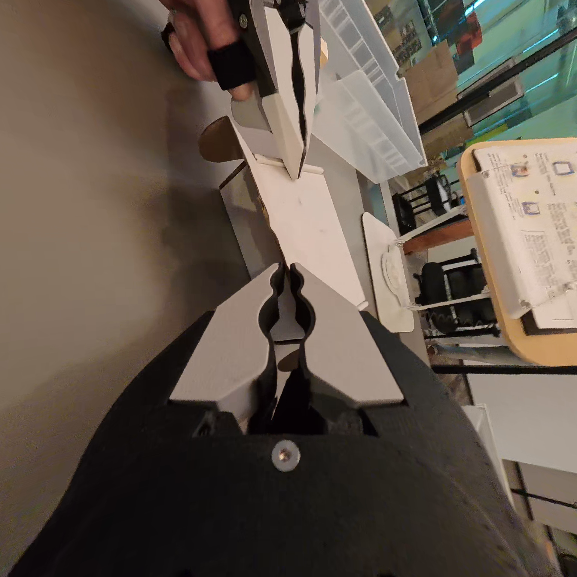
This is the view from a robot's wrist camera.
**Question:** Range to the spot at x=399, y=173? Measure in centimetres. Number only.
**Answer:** 50

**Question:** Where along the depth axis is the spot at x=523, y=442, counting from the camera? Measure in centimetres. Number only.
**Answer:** 334

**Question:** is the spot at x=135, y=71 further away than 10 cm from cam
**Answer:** Yes

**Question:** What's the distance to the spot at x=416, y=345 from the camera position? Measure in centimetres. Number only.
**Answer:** 50

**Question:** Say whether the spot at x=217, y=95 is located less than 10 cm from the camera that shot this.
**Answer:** No

